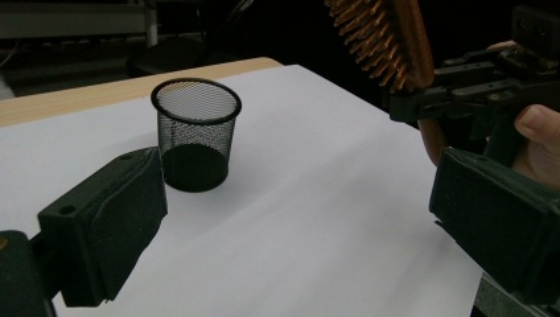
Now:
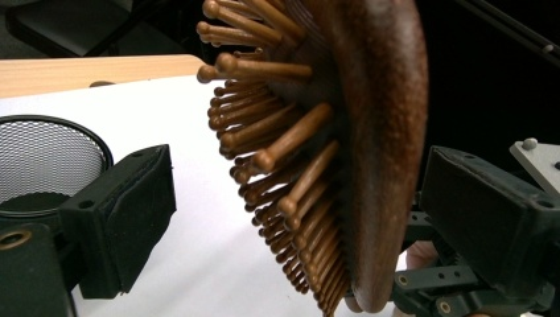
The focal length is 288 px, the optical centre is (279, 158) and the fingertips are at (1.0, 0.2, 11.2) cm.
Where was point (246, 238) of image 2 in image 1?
[347, 158]
